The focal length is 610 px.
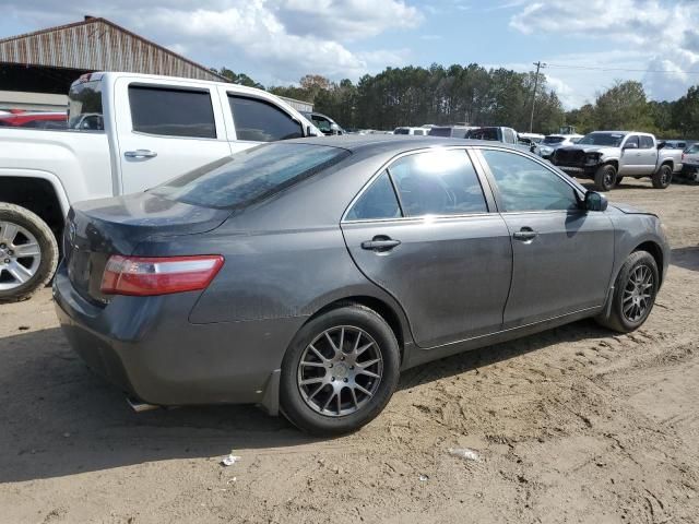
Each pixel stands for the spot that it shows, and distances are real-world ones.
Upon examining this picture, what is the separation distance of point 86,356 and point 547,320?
117 inches

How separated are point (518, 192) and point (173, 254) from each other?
2.43 m

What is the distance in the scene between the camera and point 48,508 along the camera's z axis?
2654mm

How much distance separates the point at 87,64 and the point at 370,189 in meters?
25.7

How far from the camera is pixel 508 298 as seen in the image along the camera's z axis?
3.93 m

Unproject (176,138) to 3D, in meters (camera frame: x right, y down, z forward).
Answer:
(-1.70, -1.22, 6.00)

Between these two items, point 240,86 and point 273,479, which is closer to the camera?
point 273,479

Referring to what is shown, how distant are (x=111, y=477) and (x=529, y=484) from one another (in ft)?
6.57

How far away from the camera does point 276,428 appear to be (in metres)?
3.39

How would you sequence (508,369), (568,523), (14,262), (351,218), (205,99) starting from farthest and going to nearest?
(205,99), (14,262), (508,369), (351,218), (568,523)

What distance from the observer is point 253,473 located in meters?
2.97

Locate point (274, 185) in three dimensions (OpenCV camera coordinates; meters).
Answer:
(-0.40, -0.41, 3.28)

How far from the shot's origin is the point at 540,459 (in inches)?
125

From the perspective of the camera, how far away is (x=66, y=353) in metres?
4.29

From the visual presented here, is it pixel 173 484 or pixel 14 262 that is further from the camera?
pixel 14 262

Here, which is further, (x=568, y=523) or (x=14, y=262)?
(x=14, y=262)

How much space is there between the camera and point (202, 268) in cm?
279

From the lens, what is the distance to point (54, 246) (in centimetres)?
540

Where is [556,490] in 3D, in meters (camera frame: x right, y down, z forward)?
(0.99, 1.09, 2.91)

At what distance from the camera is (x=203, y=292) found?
278 cm

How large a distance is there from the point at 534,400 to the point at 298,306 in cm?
179

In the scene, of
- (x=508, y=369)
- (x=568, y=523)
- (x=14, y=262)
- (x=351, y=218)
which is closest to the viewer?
(x=568, y=523)

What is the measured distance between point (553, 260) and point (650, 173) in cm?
1763
